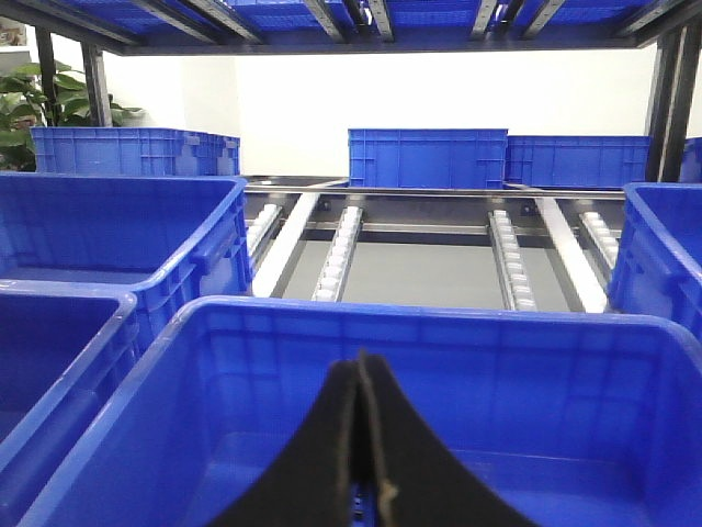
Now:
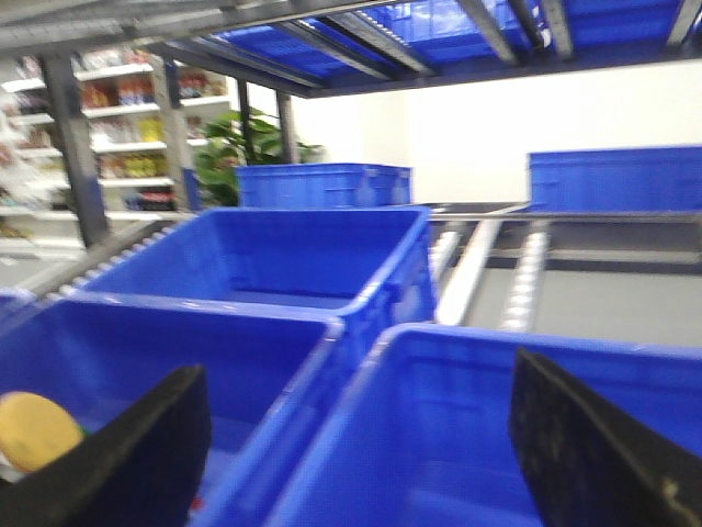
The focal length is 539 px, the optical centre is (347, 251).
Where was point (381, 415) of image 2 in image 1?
[173, 392]
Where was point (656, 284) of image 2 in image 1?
[451, 253]
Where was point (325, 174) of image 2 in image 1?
[140, 139]
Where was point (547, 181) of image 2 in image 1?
[365, 157]
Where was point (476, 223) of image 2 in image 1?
[297, 196]
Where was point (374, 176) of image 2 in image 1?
[197, 144]
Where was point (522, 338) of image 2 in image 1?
[316, 306]
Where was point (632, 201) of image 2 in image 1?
[437, 178]
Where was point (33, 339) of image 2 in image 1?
out of view
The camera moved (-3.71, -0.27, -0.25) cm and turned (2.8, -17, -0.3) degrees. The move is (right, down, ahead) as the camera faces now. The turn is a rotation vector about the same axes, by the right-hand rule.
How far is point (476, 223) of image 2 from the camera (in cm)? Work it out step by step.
Match in image 1: (297, 196)
Lens distortion: small
With the camera's turn undone = (297, 196) rotated by (-2.8, 17, 0.3) degrees = (459, 222)
Shift in x = 459 - 476 = -17 px
Pixels from centre = 459 - 347 = 112 px
Depth = (focal length * move right - pixels from centre * move ahead) / shift = (539 * (-3.71) - 112 * (-0.25)) / (-17) = (-1999.69 - (-28)) / (-17) = -1971.69 / (-17) = 116.0 cm
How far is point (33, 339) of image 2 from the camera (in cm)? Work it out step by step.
Match in image 1: out of view, so can't triangulate
Depth ≈ 68.4 cm
